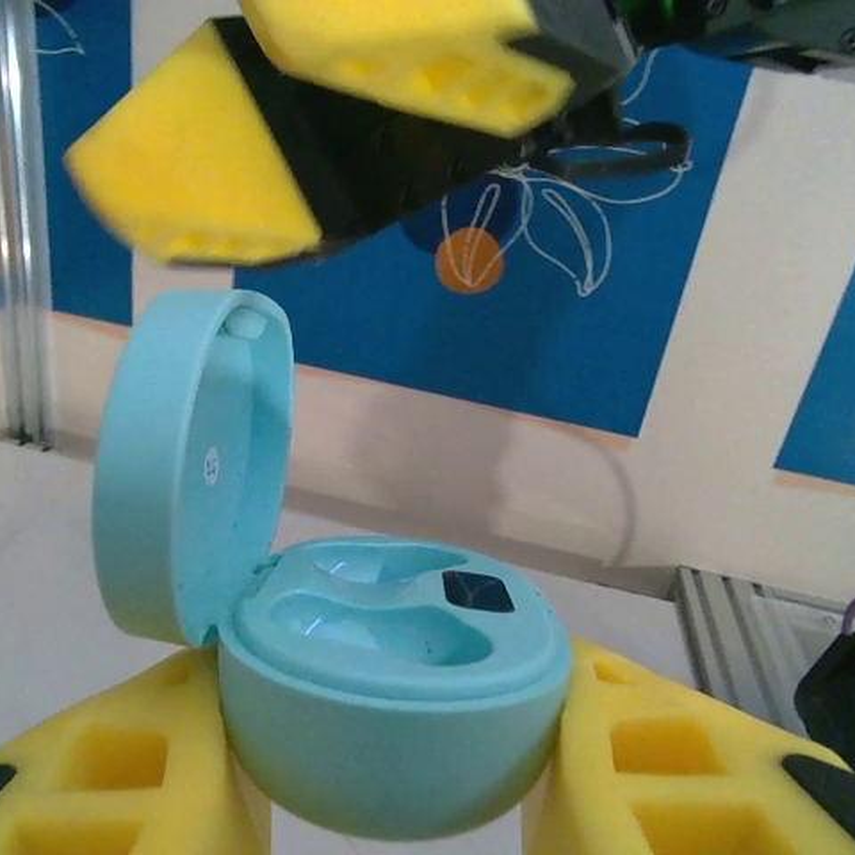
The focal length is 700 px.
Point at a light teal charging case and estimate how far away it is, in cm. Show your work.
Location: (394, 672)
Endpoints: (114, 379), (508, 808)
Span in pixels = √((508 − 114)² + (808 − 379)²) = 582 px
True span ≈ 5.5 cm
Depth = focal length × true span / span in pixels = 700 × 5.5 / 582 = 6.6 cm
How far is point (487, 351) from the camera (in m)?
0.663
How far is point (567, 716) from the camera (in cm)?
7.0
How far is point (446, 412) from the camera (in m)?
0.695
